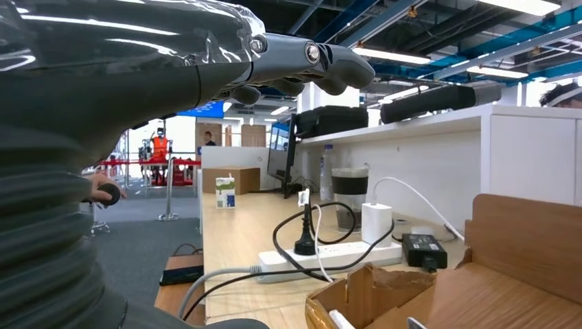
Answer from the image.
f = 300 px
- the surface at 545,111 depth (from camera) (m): 0.415
